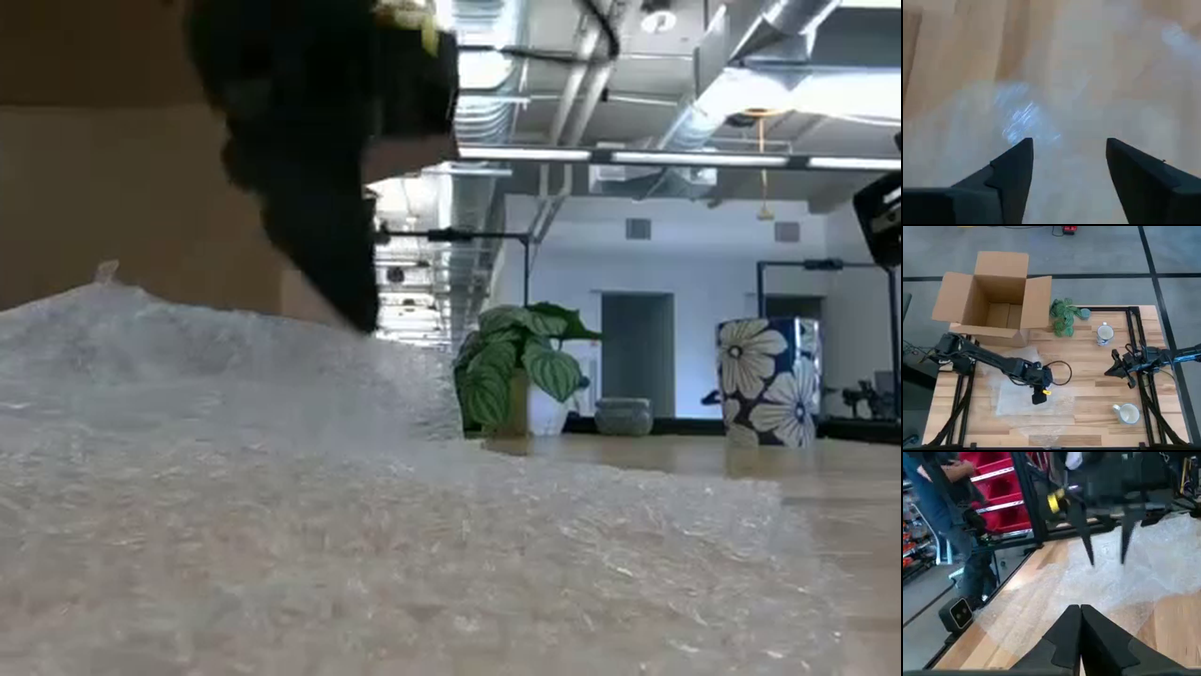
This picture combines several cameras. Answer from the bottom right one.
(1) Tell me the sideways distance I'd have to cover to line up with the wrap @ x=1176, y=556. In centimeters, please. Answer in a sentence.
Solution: To be in line with the wrap @ x=1176, y=556, the fingertips should slide 21.3 cm to the right.
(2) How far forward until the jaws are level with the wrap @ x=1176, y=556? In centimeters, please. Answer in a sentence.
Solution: Ignoring sideways offset, the wrap @ x=1176, y=556 is ahead of the fingertips along the approach axis by 36.9 cm.
